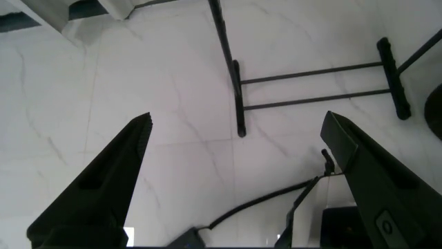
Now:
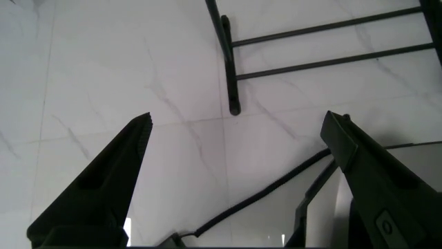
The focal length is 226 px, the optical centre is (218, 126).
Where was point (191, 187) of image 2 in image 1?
[207, 192]
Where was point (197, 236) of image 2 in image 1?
[210, 228]
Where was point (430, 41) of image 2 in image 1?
[387, 87]
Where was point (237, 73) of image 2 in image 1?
[244, 105]
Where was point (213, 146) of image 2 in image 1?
[224, 161]
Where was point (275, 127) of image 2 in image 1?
[272, 148]
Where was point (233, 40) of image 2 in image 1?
[242, 79]
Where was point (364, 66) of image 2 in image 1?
[340, 104]
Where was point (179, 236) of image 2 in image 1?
[197, 230]
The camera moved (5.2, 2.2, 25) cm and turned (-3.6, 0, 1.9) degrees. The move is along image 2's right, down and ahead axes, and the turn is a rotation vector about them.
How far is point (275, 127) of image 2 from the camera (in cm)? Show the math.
In image 1: (272, 148)
Lens distortion: small
With the camera's turn undone = (272, 148) rotated by (3.6, 0, -1.9) degrees = (272, 132)
Parallax in y = 132 - 127 = 5 px, too small to triangulate
Depth ~ 78.8 cm
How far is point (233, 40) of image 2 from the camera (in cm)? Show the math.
In image 1: (242, 79)
Lens distortion: small
With the camera's turn undone = (242, 79) rotated by (3.6, 0, -1.9) degrees = (241, 63)
Parallax in y = 63 - 40 = 23 px
Pixels from centre = 63 - 126 = -63 px
Depth = (focal length * move down - pixels from centre * move ahead) / parallax = (226 * 2.2 - (-63) * 25) / 23 = (497.2 - (-1575)) / 23 = 2072.2 / 23 = 90.1 cm
